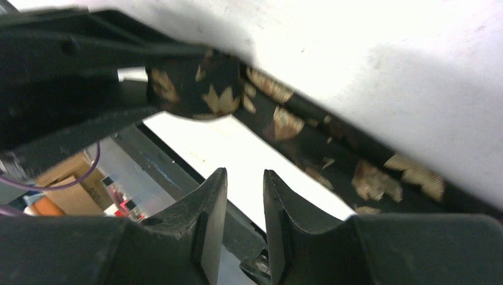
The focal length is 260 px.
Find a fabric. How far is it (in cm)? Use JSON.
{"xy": [206, 88], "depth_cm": 15.4}
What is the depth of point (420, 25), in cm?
9.8
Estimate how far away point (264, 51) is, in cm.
15.4
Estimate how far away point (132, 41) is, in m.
0.157
